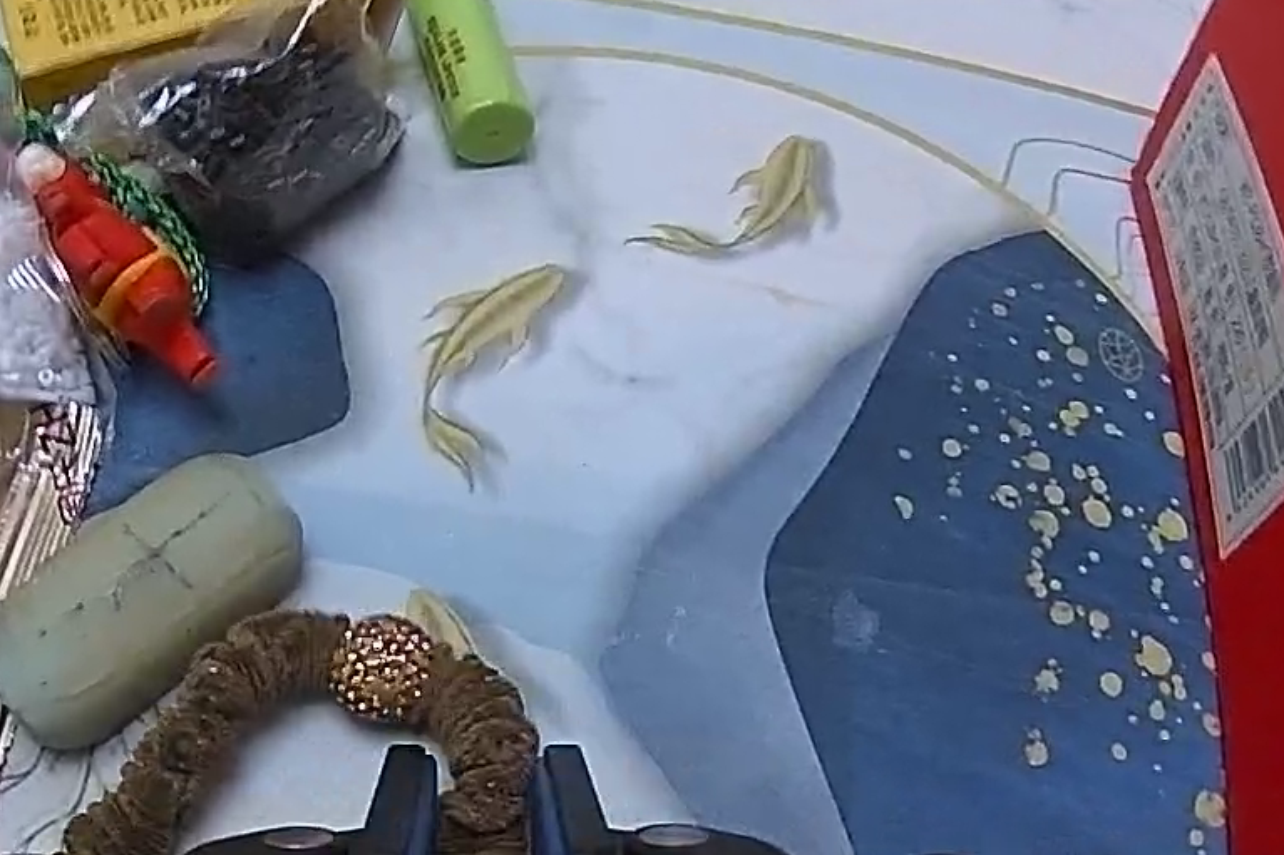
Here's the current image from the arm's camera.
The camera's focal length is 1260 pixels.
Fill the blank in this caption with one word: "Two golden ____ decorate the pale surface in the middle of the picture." Fish
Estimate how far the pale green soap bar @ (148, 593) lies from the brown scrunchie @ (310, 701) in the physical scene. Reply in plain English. About 28 millimetres, straight-line.
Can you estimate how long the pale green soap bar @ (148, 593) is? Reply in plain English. Approximately 51 millimetres.
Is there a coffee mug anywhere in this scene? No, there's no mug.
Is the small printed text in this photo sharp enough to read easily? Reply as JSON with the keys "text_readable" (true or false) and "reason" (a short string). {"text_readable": false, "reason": "The image is soft and the small print is blurred"}
